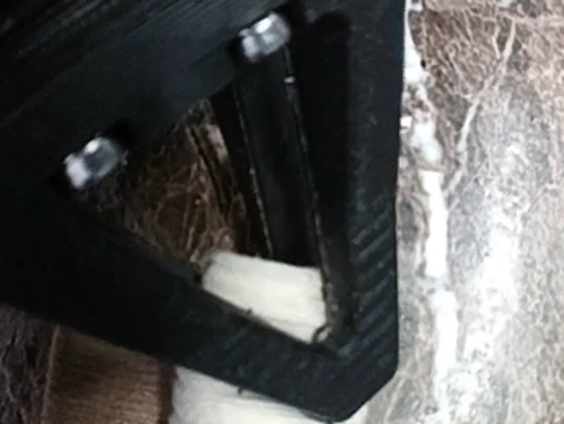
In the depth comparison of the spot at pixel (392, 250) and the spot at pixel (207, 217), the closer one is the spot at pixel (392, 250).
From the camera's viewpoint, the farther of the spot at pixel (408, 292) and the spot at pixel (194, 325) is the spot at pixel (408, 292).
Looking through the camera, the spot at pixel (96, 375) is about 10.0cm away.
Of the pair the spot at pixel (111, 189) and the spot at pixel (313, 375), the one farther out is the spot at pixel (111, 189).
